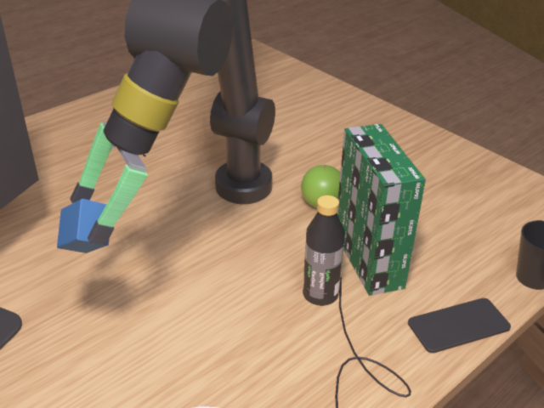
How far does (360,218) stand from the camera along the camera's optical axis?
1.041m

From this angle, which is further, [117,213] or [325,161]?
[325,161]

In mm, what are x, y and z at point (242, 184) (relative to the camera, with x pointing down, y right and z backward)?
(-37, -54, -1238)

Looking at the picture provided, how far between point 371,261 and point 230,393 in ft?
0.957

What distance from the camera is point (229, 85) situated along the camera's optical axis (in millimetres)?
1102

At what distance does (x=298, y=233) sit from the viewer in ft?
3.877

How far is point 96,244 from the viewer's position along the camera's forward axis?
0.808 metres

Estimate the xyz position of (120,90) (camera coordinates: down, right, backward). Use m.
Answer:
(-0.127, -0.170, -0.752)

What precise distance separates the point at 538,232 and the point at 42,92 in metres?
3.040

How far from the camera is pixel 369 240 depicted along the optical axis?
102.0 cm

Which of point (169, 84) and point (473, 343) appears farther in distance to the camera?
point (473, 343)

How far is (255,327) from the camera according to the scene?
1.003 m

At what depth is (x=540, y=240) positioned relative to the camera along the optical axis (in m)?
1.092

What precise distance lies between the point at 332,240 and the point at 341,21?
3680mm

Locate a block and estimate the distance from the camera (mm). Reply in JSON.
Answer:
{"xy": [79, 225], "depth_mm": 793}

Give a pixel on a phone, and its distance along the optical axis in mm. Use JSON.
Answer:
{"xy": [458, 325], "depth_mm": 1002}

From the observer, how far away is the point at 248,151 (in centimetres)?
120.2

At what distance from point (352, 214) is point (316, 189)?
0.133m

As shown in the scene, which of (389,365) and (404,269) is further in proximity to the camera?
(404,269)
